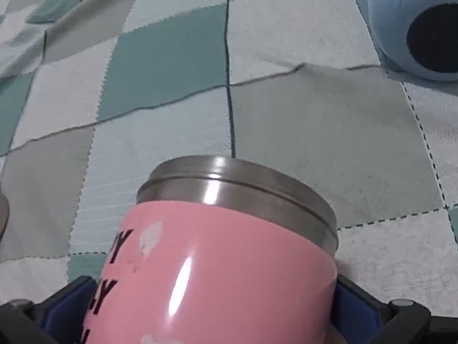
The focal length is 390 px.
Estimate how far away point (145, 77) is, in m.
0.28
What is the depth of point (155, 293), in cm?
9.4
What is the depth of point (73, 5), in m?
0.40
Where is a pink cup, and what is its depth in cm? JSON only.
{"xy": [215, 291], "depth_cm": 9.3}
